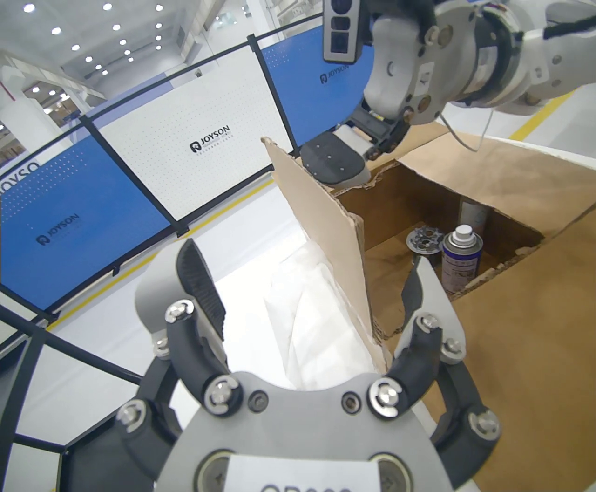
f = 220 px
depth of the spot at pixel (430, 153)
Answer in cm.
33 centimeters.
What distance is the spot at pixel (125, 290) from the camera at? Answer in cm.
181 centimeters.
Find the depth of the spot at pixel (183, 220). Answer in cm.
221 centimeters.
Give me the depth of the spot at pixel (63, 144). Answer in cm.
151 centimeters.
